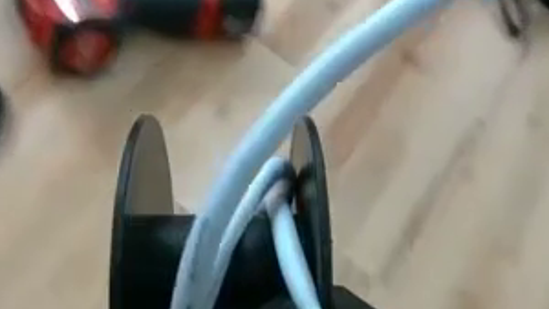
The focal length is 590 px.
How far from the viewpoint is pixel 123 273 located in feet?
0.363

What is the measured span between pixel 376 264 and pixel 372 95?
0.564 ft

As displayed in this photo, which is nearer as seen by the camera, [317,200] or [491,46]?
[317,200]

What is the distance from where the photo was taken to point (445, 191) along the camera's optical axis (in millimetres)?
564

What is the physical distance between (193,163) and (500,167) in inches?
12.50

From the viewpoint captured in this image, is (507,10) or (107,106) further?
(507,10)

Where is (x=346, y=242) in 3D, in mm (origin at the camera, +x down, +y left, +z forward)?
(75, -61, 499)

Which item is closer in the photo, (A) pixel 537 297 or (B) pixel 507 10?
(A) pixel 537 297

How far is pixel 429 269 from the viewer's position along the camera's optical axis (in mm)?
517

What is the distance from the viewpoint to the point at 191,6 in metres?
0.498

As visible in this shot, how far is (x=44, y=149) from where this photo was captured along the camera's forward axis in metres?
0.441

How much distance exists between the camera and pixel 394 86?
601 millimetres

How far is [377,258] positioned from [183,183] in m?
0.176

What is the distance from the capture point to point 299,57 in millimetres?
573

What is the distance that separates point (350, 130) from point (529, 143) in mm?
215

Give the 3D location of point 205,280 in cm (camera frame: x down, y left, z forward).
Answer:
(2.4, 1.3, 10.9)

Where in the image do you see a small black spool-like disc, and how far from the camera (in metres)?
[143, 273], 0.111 metres

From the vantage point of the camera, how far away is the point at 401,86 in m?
0.605
